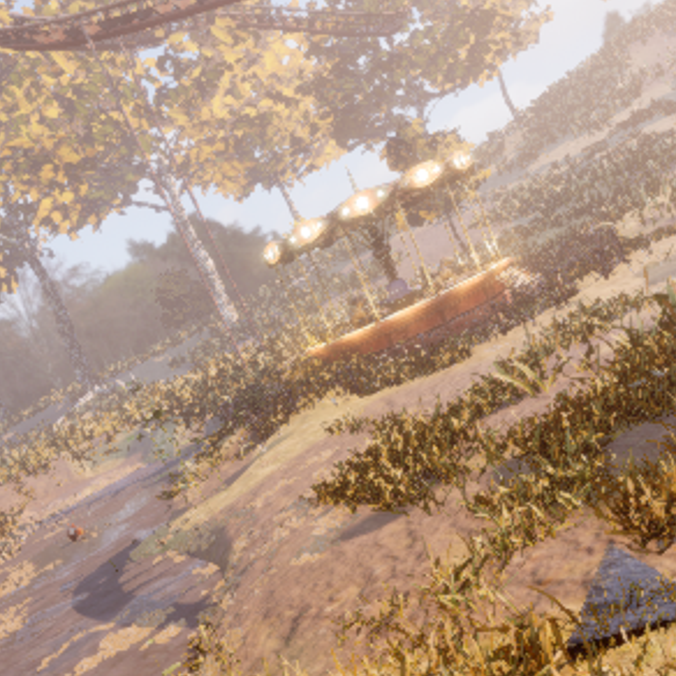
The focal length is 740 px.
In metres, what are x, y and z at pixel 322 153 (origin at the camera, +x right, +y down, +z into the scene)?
(-1.53, -15.75, 70.55)

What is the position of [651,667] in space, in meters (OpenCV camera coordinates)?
(1.68, 1.78, 3.77)

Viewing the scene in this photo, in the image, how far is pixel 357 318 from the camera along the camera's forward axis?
25.1 m

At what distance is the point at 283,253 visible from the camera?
997 inches

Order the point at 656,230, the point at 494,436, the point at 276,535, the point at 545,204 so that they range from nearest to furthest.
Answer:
1. the point at 494,436
2. the point at 276,535
3. the point at 656,230
4. the point at 545,204

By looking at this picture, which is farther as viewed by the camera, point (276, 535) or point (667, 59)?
point (667, 59)

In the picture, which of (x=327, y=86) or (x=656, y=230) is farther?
(x=327, y=86)

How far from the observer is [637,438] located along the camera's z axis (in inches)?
316

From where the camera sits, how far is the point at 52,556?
19728 mm

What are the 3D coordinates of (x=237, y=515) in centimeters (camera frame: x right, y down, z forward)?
(-183, 323, 1293)

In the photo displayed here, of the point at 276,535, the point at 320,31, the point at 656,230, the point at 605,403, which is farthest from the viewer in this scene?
the point at 320,31

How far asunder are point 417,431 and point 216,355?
38813mm

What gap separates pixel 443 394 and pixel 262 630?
27.7ft

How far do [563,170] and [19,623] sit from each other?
46.5m

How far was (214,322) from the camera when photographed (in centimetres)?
7091

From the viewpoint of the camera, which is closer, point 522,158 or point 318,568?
point 318,568

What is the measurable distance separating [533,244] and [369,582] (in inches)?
1227

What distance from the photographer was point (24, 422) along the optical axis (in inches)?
2691

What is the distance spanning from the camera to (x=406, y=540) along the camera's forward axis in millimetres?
7948

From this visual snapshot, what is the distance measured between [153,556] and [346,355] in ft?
39.1

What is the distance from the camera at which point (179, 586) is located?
11.7 m

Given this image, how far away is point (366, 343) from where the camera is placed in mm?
24777

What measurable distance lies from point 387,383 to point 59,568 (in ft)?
31.6
